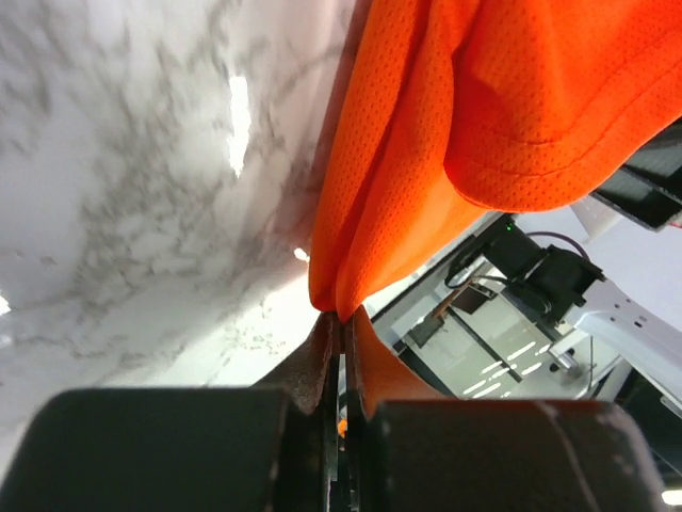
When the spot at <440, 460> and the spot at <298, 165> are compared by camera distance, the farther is the spot at <298, 165>.
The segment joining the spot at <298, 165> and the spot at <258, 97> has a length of 0.027 meters.
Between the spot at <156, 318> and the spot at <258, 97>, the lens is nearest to the spot at <258, 97>.
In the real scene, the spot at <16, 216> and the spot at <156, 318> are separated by 0.051 meters, point to point.
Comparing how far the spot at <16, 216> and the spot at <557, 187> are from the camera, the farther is the spot at <557, 187>.
